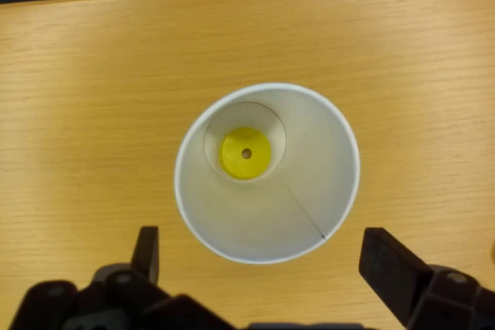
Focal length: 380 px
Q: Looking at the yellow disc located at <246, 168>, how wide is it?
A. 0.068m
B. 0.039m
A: B.
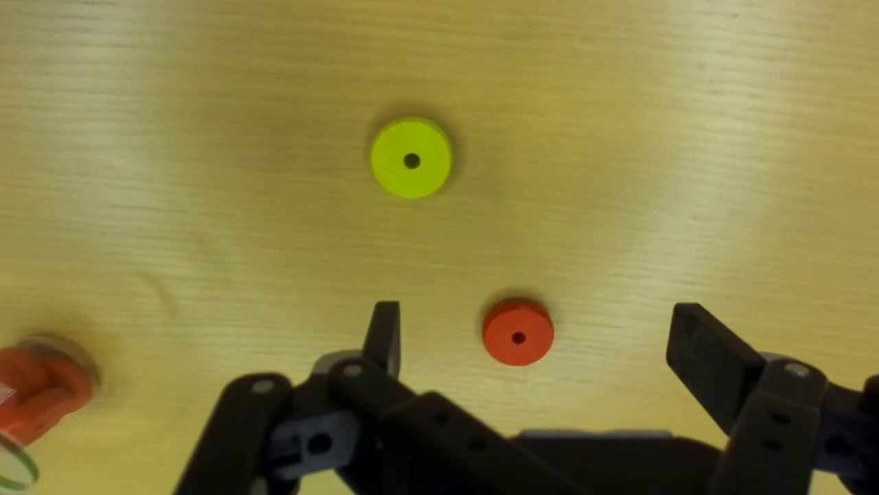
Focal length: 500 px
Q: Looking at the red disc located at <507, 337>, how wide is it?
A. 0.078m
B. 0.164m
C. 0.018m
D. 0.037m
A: D.
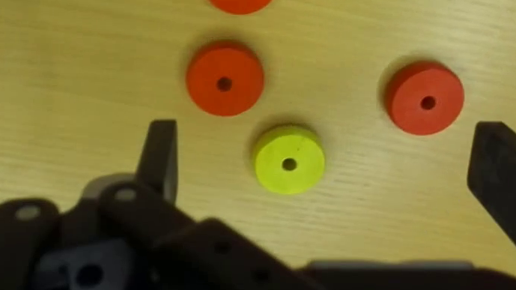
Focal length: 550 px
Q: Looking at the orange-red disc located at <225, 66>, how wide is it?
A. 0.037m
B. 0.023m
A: A.
